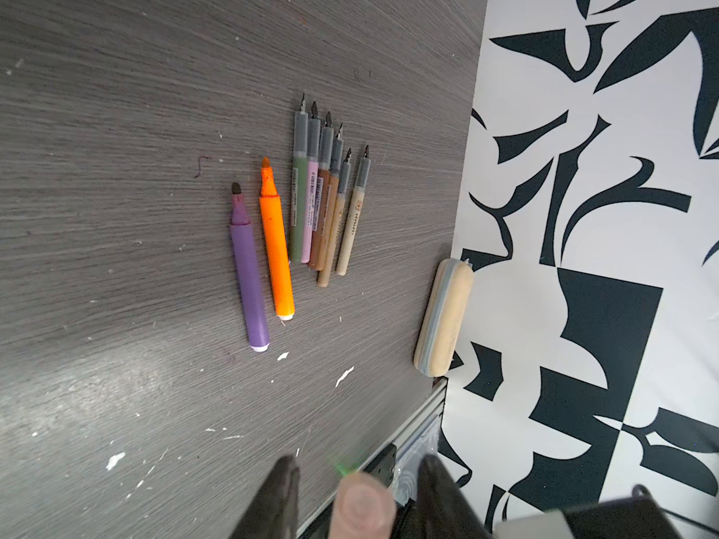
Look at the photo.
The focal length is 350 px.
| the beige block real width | 0.059 m |
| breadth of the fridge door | can't see any fridge door |
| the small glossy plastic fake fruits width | no small glossy plastic fake fruits in this image |
